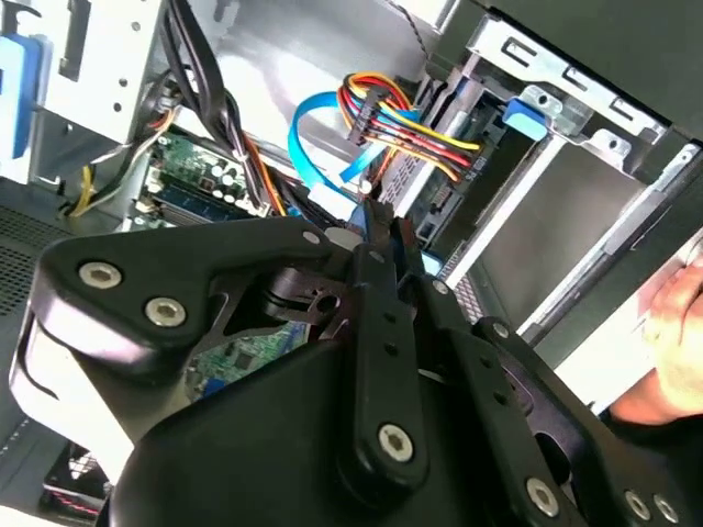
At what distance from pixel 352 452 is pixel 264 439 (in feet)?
0.043

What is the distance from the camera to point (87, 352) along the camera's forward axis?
0.067 metres

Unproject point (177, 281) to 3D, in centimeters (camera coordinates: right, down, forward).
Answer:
(-3.0, 0.4, 7.6)

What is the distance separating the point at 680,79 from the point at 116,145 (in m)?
0.259

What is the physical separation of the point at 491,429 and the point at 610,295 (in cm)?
14.7

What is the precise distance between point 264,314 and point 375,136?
102 mm

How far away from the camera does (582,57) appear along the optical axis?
0.469 feet

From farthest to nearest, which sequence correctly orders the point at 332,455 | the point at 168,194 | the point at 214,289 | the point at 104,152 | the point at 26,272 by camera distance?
the point at 168,194 → the point at 26,272 → the point at 104,152 → the point at 214,289 → the point at 332,455

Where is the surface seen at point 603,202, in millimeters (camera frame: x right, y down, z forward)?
(128, -29, 217)

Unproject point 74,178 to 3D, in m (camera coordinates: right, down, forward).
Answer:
(-0.219, -0.066, 0.342)

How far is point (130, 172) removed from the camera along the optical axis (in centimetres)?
33.2

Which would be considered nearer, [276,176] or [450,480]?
[450,480]

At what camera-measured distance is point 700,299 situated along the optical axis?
361 mm

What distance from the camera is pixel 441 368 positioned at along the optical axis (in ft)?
0.323

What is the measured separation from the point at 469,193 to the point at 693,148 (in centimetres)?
8.3

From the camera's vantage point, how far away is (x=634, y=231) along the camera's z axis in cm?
17.9

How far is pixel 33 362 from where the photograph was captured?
7.3 centimetres

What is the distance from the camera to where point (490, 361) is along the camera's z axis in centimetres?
9.5

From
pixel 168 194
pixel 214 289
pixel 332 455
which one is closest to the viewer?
pixel 332 455

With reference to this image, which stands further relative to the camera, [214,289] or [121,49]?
[121,49]

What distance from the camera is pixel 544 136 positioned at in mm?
178

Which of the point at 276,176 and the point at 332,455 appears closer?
the point at 332,455

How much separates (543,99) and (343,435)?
0.152 meters
